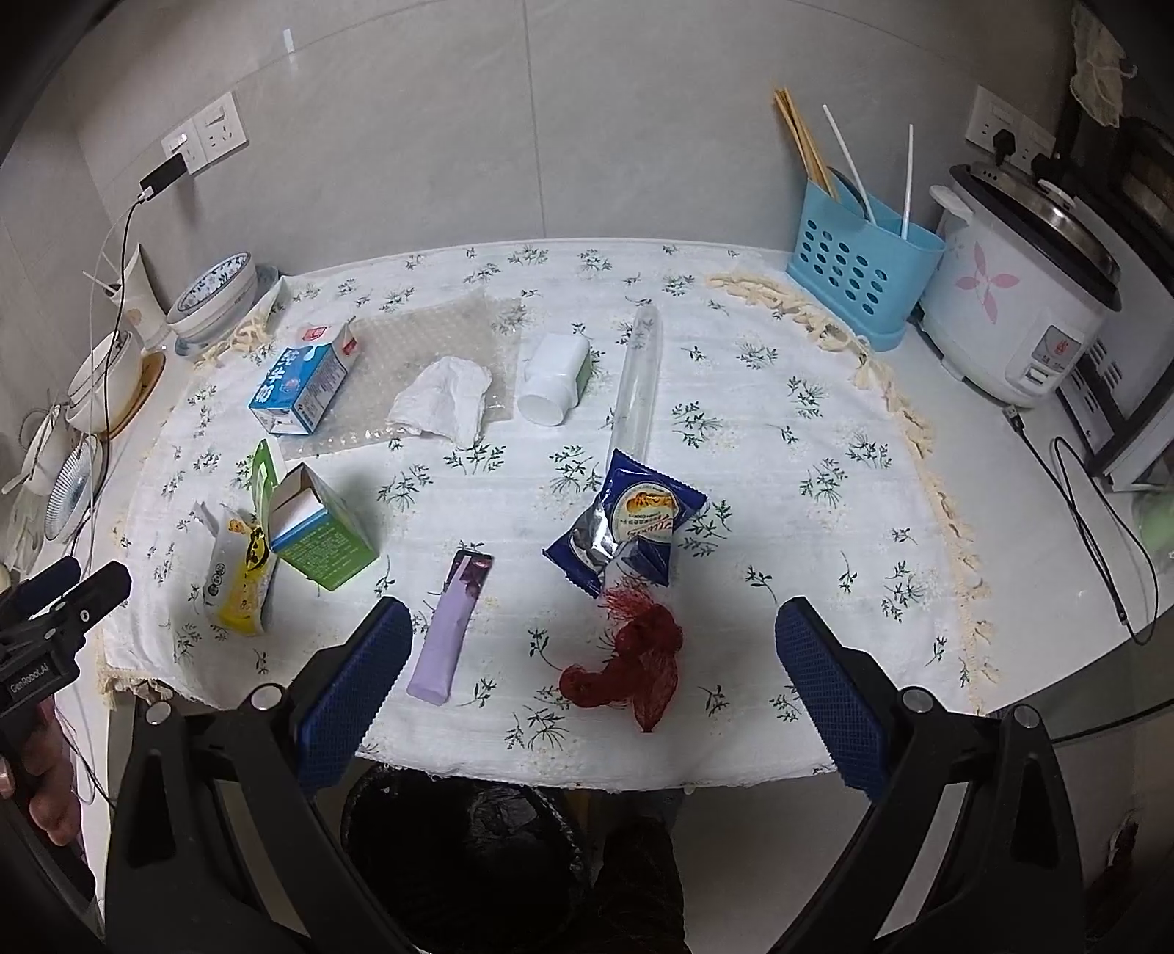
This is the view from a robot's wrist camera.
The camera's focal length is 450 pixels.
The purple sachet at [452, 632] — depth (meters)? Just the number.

0.260

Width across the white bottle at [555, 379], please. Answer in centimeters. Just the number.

4.5

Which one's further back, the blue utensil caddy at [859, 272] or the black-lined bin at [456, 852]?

black-lined bin

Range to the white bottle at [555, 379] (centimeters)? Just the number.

32.4

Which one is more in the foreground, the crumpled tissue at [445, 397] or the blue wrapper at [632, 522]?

blue wrapper

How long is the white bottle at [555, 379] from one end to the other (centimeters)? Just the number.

7.5

